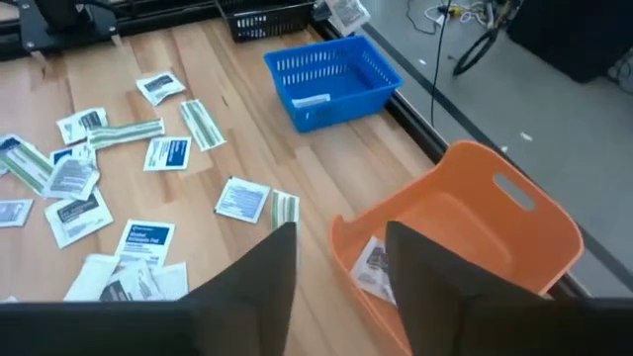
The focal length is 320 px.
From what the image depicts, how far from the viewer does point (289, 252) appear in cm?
8.0

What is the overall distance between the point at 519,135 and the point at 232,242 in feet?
5.741

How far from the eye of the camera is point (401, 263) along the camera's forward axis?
0.090 m

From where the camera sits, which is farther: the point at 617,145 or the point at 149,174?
the point at 617,145

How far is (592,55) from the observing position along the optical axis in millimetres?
1789

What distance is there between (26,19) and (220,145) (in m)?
0.371

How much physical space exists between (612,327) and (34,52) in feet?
2.052

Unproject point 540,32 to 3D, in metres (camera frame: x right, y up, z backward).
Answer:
(1.391, 0.904, -1.944)

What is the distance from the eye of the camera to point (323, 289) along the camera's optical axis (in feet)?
1.027

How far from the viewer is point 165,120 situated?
0.419 meters

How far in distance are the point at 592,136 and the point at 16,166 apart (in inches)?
87.82

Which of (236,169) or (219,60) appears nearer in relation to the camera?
(236,169)

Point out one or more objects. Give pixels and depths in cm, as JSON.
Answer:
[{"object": "orange bin", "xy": [465, 237], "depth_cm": 35.0}]

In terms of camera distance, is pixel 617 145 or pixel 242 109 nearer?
pixel 242 109

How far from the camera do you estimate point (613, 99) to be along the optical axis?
1.840 m

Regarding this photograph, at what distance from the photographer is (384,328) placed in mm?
239

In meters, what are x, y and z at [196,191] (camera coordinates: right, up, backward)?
(-0.133, -0.013, -0.363)

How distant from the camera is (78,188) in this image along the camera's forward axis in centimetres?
35.2
